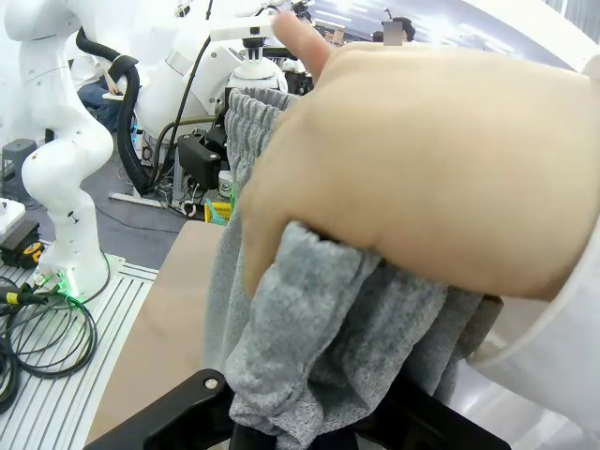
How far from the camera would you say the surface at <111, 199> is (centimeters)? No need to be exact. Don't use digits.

two hundred fifty-four centimetres

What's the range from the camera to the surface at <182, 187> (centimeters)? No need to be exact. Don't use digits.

two hundred fifty-two centimetres

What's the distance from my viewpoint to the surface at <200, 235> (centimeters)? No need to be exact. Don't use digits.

eighty-four centimetres

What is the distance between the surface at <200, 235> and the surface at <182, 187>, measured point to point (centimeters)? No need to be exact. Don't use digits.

one hundred eighty-five centimetres

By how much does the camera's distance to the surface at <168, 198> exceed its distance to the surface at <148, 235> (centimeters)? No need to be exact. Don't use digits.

thirty-nine centimetres

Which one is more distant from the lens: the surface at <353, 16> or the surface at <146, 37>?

the surface at <353, 16>

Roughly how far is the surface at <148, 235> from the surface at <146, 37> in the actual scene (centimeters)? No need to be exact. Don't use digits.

one hundred fifty-nine centimetres

